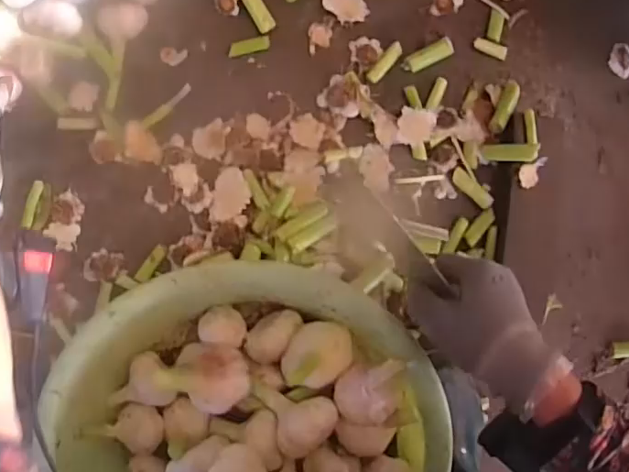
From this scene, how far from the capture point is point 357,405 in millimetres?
454

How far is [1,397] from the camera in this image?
0.294 m

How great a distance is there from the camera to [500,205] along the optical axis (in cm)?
53.7

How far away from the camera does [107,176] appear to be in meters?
0.533

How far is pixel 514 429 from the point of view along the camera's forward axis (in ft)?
1.342

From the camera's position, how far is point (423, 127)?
21.04 inches

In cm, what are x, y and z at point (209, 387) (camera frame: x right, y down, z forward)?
(-8.3, 12.8, 46.1)

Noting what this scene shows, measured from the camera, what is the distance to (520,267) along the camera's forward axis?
53.8 centimetres

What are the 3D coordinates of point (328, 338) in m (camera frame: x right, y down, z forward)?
(0.015, 0.086, 0.476)

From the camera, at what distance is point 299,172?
0.517m

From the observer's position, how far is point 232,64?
0.538 meters
